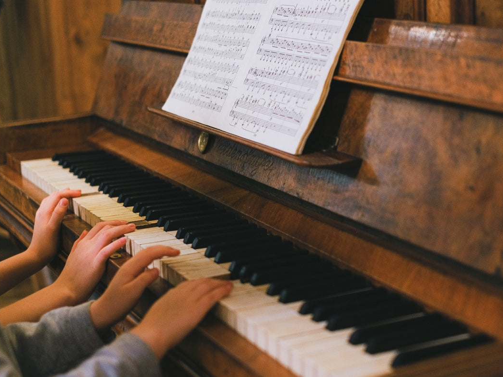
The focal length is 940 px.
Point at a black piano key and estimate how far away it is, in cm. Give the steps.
Position in the image: (437, 348)
Opposite edges: (390, 364), (488, 336)
Size in pixels = √((488 - 390)² + (364 - 336)²) = 102 px
Physical size ≈ 8.6 cm
Distance = focal length · physical size / size in pixels = 940 · 8.6 / 102 = 79.3 cm
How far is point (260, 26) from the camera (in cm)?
112.6
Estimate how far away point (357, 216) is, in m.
0.970
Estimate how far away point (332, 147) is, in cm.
101.6
